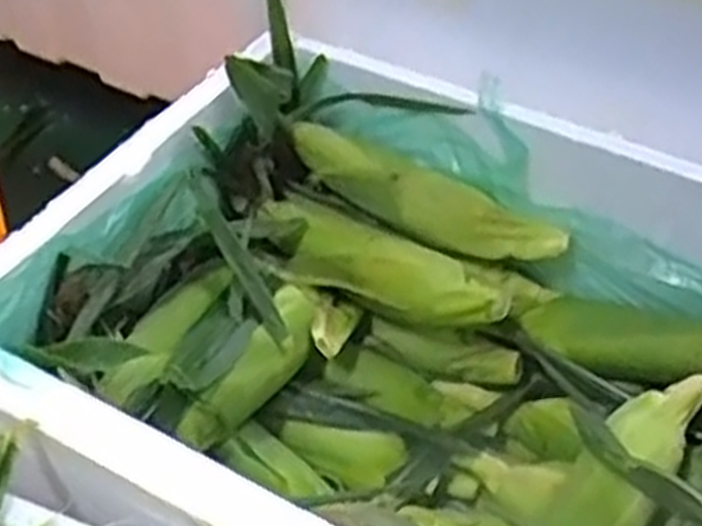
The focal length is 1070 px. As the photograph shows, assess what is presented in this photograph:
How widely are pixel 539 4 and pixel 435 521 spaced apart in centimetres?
42.7

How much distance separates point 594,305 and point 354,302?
0.679 ft

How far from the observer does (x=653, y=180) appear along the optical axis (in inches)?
32.59

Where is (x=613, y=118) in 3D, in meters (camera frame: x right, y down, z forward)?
(0.238, -0.131, 0.959)

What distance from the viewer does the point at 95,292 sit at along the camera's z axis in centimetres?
78.1

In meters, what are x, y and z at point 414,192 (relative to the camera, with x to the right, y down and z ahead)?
(0.054, -0.060, 0.902)

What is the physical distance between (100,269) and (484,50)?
400 mm

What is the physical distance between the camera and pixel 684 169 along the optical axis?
0.813m

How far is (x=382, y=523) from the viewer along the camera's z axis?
596mm

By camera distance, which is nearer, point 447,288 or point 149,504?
point 149,504

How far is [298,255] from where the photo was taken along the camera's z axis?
36.32 inches

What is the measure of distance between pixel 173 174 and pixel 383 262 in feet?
0.609

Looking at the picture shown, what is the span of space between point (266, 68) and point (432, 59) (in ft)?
0.560

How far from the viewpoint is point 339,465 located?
0.862 m

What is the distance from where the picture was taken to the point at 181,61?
1.129 metres

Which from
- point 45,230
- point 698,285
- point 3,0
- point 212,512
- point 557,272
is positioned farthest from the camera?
point 3,0

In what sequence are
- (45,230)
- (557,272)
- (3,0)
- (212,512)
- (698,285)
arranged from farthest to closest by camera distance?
(3,0) > (557,272) > (698,285) > (45,230) > (212,512)

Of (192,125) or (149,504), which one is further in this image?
(192,125)

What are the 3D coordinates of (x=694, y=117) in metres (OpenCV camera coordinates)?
(0.301, -0.128, 0.924)

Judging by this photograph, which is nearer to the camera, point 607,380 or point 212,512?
point 212,512

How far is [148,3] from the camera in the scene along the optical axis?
3.580 feet

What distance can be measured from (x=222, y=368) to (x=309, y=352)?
0.094 metres

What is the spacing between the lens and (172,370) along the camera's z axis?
0.735 m
